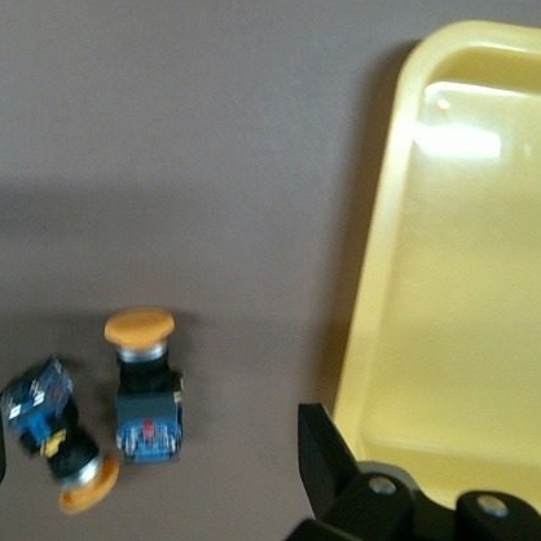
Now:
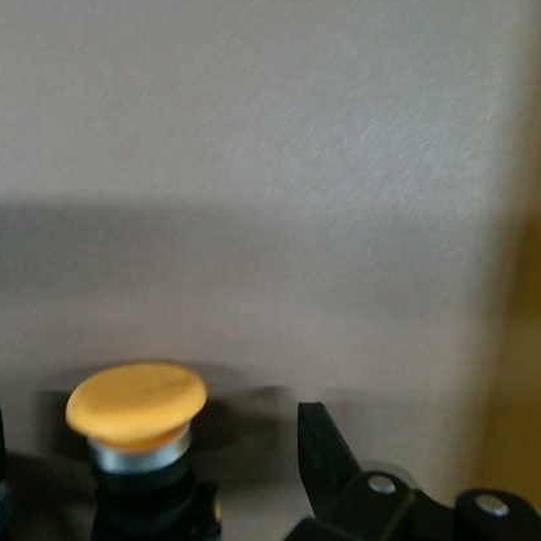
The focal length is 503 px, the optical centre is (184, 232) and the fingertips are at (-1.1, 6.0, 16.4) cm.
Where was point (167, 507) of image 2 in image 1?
[156, 379]
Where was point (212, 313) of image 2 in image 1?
[173, 268]
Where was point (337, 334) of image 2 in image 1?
[245, 285]
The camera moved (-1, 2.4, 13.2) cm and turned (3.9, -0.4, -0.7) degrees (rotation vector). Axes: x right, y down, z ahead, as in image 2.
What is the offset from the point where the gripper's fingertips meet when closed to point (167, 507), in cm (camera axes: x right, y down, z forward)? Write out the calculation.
In image 1: (156, 379)
Lens distortion: small
With the camera's turn undone = (156, 379) rotated by (-3.9, 0.4, 0.7) degrees = (157, 417)
Disparity in y = 417 − 507 = -90 px
Pixels from centre = 417 − 232 = 185 px
Depth = (focal length × move down − pixels from centre × move ahead) / disparity = (503 × 2.4 − 185 × 13.2) / (-90) = (1207.2 − 2442) / (-90) = -1234.8 / (-90) = 13.7 cm
Right of the camera = (x − centre x) × depth / focal length = (167 − 184) × 13.7 / 503 = -0.5 cm
Down from the camera = (y − centre y) × depth / focal length = (507 − 232) × 13.7 / 503 = 7.5 cm
Offset = (right, down, depth) − fingertips = (-0.5, 7.5, 13.7) − (-1.1, 6.0, 16.4) = (0.6, 1.5, -2.7) cm
Would closing now pinch that exact spot? maybe
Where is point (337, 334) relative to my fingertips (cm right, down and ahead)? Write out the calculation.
In image 1: (245, 285)
Lens distortion: small
With the camera's turn undone = (245, 285) rotated by (-3.9, 0.4, 0.7) degrees = (248, 321)
Disparity in x = 248 − 337 = -89 px
Pixels from centre = 248 − 184 = 64 px
Depth = (focal length × move right − pixels from centre × move ahead) / disparity = (503 × (-1) − 64 × 13.2) / (-89) = (-503 − 844.8) / (-89) = -1347.8 / (-89) = 15.1 cm
Right of the camera = (x − centre x) × depth / focal length = (337 − 184) × 15.1 / 503 = 4.6 cm
Down from the camera = (y − centre y) × depth / focal length = (334 − 232) × 15.1 / 503 = 3.1 cm
Offset = (right, down, depth) − fingertips = (4.6, 3.1, 15.1) − (-1.1, 6.0, 16.4) = (5.7, -2.9, -1.3) cm
Would closing now pinch that exact spot? no
